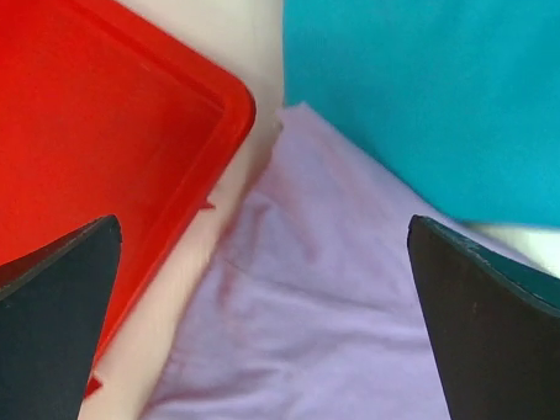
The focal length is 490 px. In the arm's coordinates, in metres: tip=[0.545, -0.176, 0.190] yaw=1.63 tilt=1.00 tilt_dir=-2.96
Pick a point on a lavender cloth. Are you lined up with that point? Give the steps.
Lavender cloth: pixel (302, 360)
Spot straight below the gripper: (310, 224)
Error right in the image ≈ -0.009 m
Error up in the image ≈ -0.087 m
Image right, in the arm's axes = (cos(yaw), sin(yaw)) = (cos(1.63), sin(1.63)) = (-0.059, 0.998)
Image up, in the arm's axes = (-sin(yaw), cos(yaw)) = (-0.998, -0.059)
Move = error right * image right + error up * image up = -0.009 * (-0.059, 0.998) + (-0.087) * (-0.998, -0.059) = (0.087, -0.004) m
New position = tip + move = (0.545, -0.176) + (0.087, -0.004) = (0.632, -0.180) m
Length of the move = sqrt(0.087^2 + (-0.004)^2) = 0.087 m
Lined up (within 0.02 m)? 0.087 >= 0.02, so no
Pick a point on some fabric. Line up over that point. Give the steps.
Fabric: pixel (471, 15)
Spot straight below the gripper: (310, 224)
Error right in the image ≈ 0.078 m
Error up in the image ≈ 0.091 m
Image right, in the arm's axes = (cos(yaw), sin(yaw)) = (cos(1.63), sin(1.63)) = (-0.059, 0.998)
Image up, in the arm's axes = (-sin(yaw), cos(yaw)) = (-0.998, -0.059)
Move = error right * image right + error up * image up = 0.078 * (-0.059, 0.998) + 0.091 * (-0.998, -0.059) = (-0.095, 0.072) m
New position = tip + move = (0.545, -0.176) + (-0.095, 0.072) = (0.450, -0.104) m
Length of the move = sqrt((-0.095)^2 + 0.072^2) = 0.119 m
Lined up already (within 0.02 m)? 0.119 >= 0.02, so no
